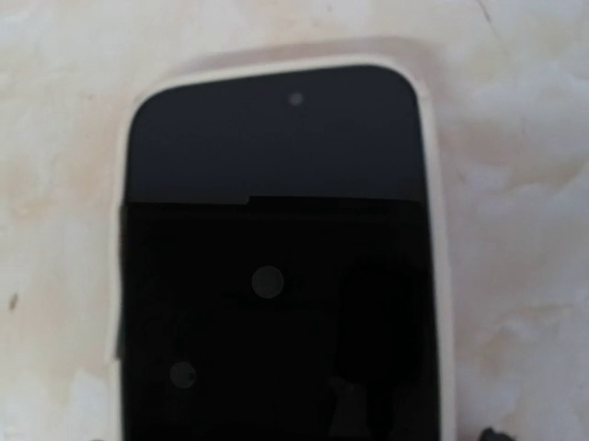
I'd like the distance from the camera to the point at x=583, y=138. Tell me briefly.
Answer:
4.1 in, roughly.
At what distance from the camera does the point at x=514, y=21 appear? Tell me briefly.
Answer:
It's roughly 4.4 in from the lens.
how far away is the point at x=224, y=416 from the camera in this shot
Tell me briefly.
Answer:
Its depth is about 4.1 in.
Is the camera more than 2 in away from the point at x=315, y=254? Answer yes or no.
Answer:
Yes
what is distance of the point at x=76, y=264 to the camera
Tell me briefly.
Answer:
The camera is 4.8 in from the point at x=76, y=264.
